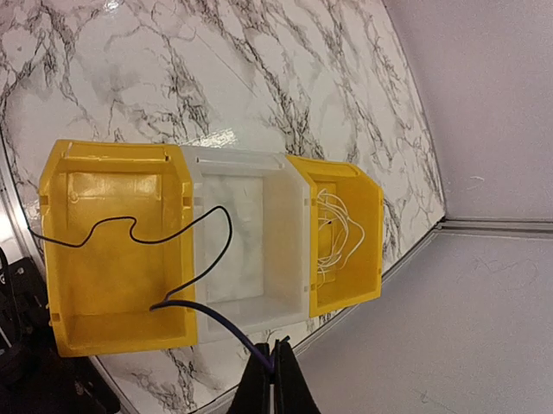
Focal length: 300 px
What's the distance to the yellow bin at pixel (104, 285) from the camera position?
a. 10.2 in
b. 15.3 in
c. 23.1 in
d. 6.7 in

a

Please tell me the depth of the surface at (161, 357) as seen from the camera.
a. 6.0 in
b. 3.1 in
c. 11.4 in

c

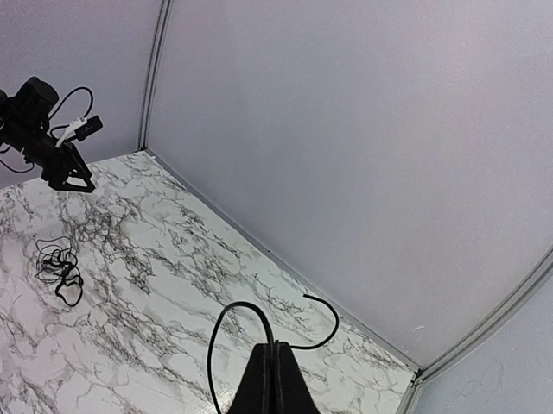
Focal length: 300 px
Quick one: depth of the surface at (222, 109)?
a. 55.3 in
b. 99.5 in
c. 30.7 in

c

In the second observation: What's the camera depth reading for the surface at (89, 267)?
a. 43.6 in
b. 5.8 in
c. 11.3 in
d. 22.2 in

d

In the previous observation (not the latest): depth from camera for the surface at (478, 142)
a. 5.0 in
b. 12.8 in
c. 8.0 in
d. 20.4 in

d

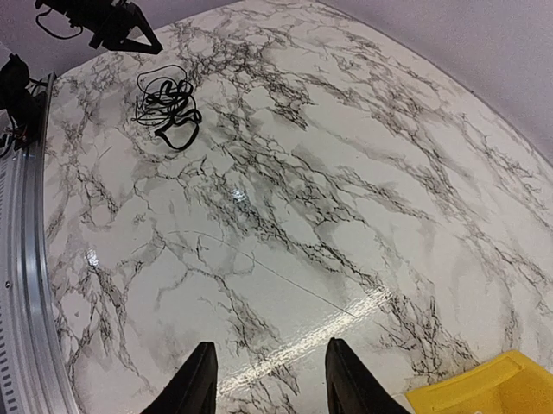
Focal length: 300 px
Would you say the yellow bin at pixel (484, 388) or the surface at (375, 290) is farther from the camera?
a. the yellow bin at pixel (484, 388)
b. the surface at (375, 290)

b

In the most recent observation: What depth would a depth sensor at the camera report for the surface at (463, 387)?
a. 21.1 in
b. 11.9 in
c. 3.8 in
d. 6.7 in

d

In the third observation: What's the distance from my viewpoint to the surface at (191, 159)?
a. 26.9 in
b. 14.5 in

b

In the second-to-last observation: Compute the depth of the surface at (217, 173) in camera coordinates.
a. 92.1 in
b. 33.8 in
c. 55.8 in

b

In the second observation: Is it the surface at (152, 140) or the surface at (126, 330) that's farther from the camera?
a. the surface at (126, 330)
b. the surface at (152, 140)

b

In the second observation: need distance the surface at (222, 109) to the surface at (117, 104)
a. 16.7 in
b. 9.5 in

a

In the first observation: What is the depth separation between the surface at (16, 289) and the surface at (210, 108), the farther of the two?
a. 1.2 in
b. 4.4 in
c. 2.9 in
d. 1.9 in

b

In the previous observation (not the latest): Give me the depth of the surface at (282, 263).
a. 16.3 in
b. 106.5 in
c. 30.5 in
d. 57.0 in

c

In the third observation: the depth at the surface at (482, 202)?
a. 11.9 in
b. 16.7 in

a

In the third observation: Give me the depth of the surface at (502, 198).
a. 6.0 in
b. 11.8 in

b

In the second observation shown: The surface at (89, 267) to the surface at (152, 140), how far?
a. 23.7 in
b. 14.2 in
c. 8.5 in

a

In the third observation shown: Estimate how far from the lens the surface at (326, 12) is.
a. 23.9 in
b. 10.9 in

a

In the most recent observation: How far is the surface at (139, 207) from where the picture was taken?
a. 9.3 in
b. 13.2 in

b

